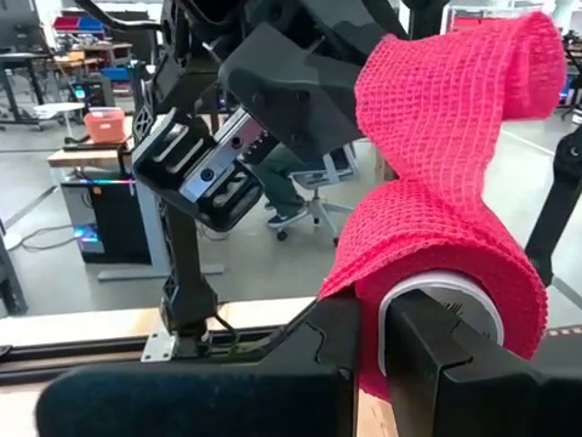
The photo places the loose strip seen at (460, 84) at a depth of 3.7 in.
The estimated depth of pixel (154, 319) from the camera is 32.4 in.
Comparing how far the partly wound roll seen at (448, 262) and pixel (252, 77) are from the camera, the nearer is the partly wound roll seen at (448, 262).
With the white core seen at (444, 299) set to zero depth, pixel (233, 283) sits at 89.4 in.
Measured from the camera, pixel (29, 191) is 138.9 in away.
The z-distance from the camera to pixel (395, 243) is 3.4 in.
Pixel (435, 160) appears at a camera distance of 3.9 in.
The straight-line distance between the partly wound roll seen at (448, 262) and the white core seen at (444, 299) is 0.3 in.
